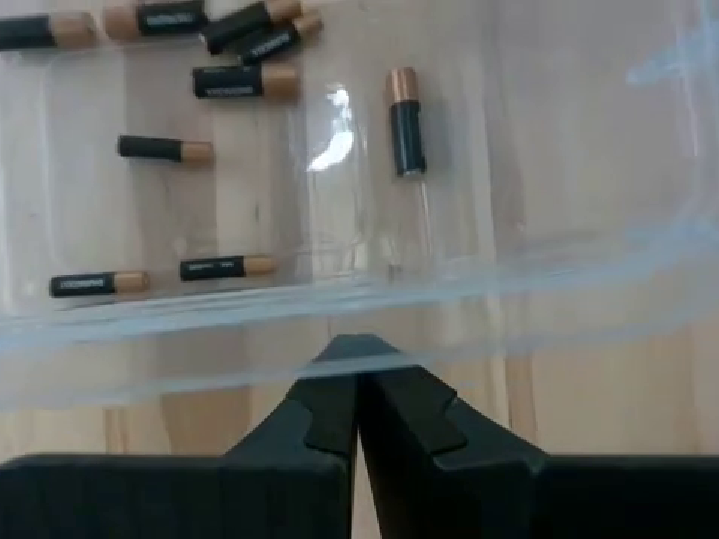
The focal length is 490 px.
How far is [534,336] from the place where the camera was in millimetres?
235

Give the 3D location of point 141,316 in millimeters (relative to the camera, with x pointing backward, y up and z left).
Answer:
(-220, -22, 103)

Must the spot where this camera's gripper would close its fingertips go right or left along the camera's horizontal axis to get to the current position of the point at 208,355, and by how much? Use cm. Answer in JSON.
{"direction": "left", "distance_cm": 7.1}

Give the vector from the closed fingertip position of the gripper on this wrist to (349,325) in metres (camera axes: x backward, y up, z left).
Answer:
(-0.118, -0.006, 0.005)

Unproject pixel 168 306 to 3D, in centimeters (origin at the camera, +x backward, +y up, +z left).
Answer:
(-22.2, -1.7, 9.0)

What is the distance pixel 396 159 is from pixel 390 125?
0.058 ft

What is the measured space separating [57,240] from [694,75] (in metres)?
0.320

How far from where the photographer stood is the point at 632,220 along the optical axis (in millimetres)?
244

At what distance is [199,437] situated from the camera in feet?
0.716

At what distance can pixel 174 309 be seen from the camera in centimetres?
22.2

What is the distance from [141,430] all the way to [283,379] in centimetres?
7.1

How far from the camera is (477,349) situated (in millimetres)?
232

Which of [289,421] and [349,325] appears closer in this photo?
[289,421]

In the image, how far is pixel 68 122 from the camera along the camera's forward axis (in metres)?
0.224

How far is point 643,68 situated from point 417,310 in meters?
0.164

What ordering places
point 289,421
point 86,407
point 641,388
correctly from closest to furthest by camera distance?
point 289,421
point 86,407
point 641,388

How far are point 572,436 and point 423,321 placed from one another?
0.087 m

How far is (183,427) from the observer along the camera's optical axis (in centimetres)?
21.8

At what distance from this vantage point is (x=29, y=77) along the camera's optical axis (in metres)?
0.224

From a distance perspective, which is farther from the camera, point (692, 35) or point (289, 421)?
point (692, 35)

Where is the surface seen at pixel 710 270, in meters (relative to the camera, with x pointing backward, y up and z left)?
(-0.245, 0.000, -0.167)

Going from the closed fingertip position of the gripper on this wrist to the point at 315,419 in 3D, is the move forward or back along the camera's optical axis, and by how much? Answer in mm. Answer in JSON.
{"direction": "back", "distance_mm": 44}

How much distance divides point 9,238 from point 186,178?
90 millimetres

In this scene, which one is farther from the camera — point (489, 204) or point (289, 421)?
point (489, 204)

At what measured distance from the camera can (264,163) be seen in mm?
230

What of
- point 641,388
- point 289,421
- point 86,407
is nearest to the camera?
point 289,421

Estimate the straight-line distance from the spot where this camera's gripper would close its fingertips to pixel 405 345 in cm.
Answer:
12.3
